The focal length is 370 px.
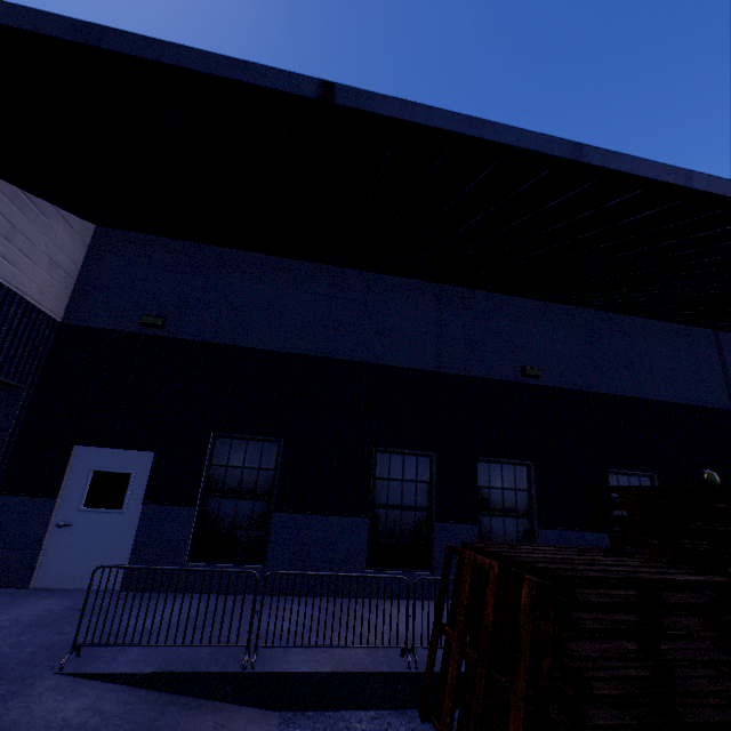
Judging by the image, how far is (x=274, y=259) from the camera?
9.23m

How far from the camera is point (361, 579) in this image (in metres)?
7.46

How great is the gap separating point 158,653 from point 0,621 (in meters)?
2.56

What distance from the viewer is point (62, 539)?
6809 millimetres

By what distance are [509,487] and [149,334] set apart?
9.06 meters

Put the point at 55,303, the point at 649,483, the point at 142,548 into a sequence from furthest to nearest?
the point at 649,483, the point at 55,303, the point at 142,548

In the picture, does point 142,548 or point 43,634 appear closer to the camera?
point 43,634

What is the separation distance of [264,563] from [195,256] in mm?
7099

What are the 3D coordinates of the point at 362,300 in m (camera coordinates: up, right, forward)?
(1.65, -0.07, 9.35)

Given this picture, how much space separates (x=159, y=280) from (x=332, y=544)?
7091mm

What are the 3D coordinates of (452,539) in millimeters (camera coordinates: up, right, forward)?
(-3824, 1918, 8023)

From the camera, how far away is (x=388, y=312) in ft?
30.8

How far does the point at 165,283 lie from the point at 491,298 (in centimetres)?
832

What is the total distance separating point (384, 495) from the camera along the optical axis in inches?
322

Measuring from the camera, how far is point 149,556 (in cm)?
691

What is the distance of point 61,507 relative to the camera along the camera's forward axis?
6.95 m

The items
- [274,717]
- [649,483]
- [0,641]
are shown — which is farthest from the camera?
[649,483]

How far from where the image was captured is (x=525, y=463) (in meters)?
8.99

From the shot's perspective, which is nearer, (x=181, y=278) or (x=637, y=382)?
(x=181, y=278)

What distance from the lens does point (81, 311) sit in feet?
26.2

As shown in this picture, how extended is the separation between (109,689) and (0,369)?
565 cm

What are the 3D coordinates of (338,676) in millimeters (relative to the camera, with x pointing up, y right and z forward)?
(-3752, -324, 4406)

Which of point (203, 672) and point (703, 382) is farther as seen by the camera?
point (703, 382)
